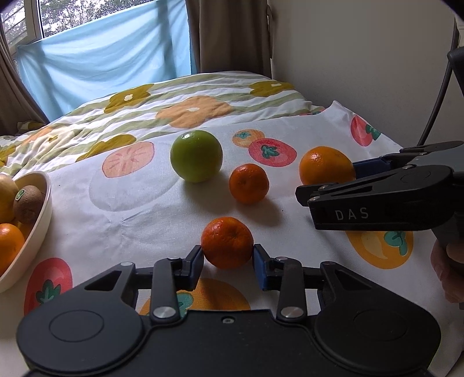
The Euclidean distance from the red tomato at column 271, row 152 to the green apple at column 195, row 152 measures 10.3 cm.
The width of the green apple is 5.3 cm.
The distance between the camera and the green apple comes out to 20.3 cm.
